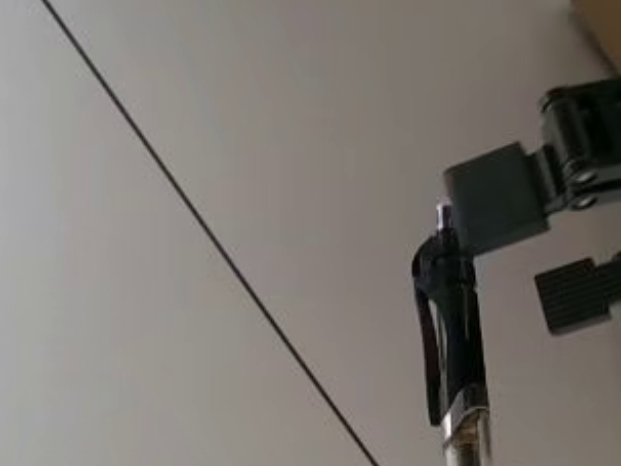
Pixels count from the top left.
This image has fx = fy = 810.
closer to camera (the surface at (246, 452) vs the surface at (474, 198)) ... surface at (474, 198)
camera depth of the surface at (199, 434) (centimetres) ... 56.3
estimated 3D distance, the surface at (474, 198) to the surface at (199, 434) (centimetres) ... 43.8
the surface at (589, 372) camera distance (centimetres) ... 74.1
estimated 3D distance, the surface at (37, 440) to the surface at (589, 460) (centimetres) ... 45.6
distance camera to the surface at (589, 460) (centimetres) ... 69.7
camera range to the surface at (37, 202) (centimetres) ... 58.4
